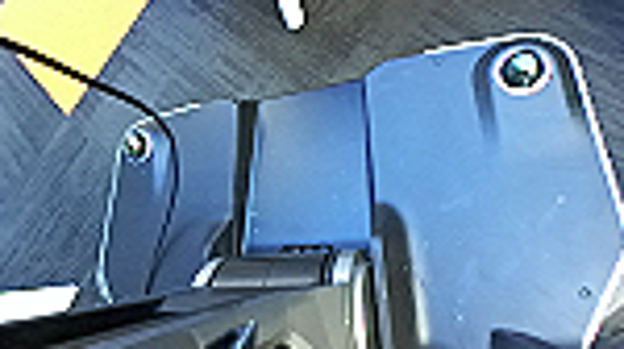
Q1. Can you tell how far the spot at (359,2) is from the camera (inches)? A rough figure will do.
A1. 31

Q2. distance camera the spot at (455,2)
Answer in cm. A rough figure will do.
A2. 72

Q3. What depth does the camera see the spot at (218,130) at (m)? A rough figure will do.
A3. 0.52

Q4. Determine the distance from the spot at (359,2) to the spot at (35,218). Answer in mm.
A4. 1063

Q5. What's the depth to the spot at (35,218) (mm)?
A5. 1039

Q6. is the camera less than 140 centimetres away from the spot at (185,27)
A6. Yes

